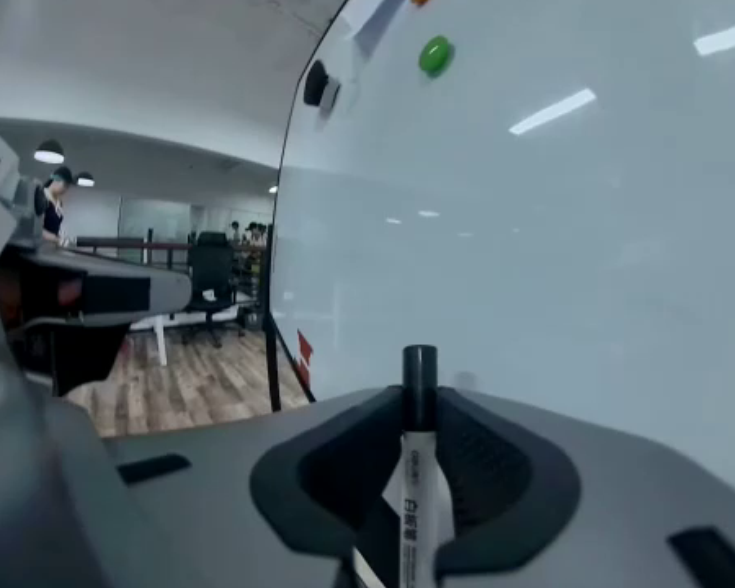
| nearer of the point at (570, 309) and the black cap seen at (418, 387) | The point at (570, 309). |
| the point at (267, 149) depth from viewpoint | 334 centimetres. |
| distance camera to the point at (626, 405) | 6 centimetres. |
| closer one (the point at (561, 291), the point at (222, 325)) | The point at (561, 291). |
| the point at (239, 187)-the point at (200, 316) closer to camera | The point at (200, 316). |
